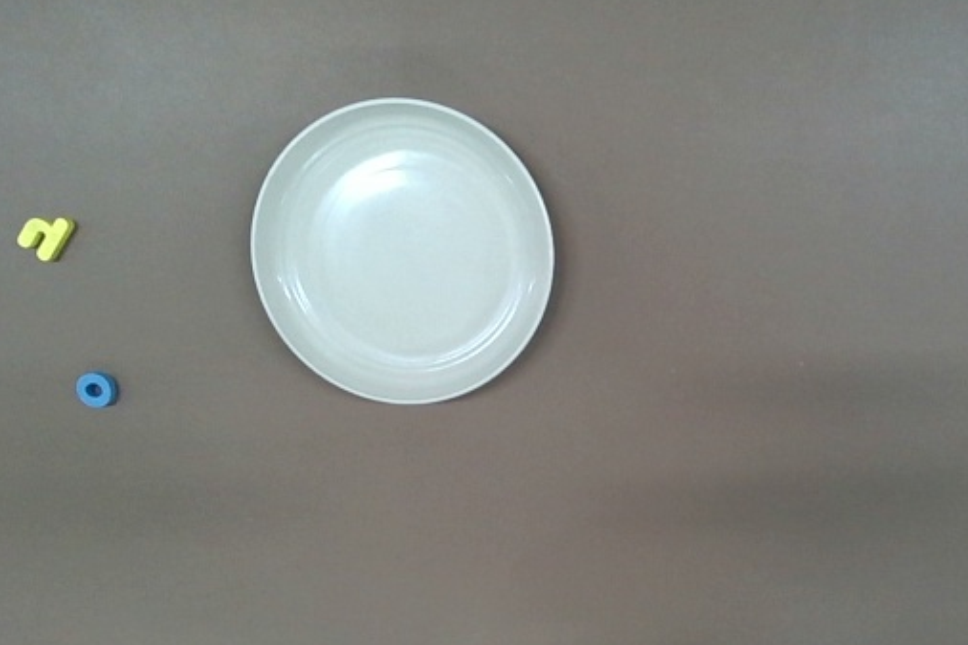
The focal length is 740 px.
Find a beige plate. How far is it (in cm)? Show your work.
Location: (402, 249)
Edge pixels: (401, 98), (401, 404)
Size in the image = 404 - 98 = 306 px
Physical size ≈ 20.1 cm
Depth = focal length × physical size / size in the image = 740 × 20.1 / 306 = 48.6 cm
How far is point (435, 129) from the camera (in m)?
0.476
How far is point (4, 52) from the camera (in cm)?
47.5
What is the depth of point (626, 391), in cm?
54.0
